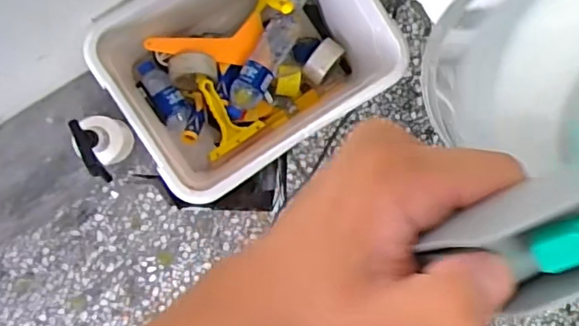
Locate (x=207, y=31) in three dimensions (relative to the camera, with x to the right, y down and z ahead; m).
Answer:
(-0.154, -0.248, 1.100)

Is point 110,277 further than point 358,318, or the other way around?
point 110,277

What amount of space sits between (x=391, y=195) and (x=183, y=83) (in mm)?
916

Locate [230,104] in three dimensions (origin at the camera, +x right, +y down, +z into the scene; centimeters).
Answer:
(-11.1, -11.0, 108.7)

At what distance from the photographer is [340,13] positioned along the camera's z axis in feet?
3.42

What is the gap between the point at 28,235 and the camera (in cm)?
106.7

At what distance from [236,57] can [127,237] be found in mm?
398

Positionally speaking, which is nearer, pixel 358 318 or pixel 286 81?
pixel 358 318

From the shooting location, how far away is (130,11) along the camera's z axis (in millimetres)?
904

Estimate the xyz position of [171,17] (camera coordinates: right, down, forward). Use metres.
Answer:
(-0.205, -0.252, 1.009)

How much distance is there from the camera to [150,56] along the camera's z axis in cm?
104.4

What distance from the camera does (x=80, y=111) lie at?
1128 millimetres

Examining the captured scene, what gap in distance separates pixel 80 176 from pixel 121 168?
0.12 meters

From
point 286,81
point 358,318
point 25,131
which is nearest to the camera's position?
point 358,318

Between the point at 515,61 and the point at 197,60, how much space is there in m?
0.89

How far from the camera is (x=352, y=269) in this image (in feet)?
0.59

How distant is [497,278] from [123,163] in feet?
3.09

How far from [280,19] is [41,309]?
707mm

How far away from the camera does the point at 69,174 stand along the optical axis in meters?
1.08

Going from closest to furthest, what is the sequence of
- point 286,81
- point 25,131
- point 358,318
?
1. point 358,318
2. point 25,131
3. point 286,81

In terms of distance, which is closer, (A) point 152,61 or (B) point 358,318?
(B) point 358,318

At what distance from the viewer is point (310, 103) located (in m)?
1.16

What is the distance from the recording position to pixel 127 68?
99.5cm
